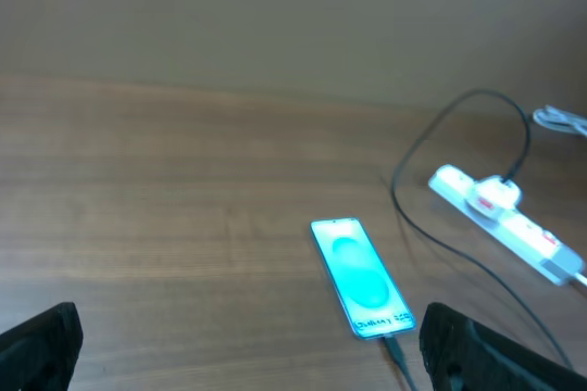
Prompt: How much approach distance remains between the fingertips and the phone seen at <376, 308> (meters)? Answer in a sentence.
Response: The approach-axis offset between the TCP and the phone seen at <376, 308> is 0.207 m.

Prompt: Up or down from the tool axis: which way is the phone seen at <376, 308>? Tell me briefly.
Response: Move the gripper down.

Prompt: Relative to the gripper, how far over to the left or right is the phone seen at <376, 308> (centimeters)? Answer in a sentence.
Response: The sideways correction needed to align the end effector with the phone seen at <376, 308> is 12.7 cm to the right.

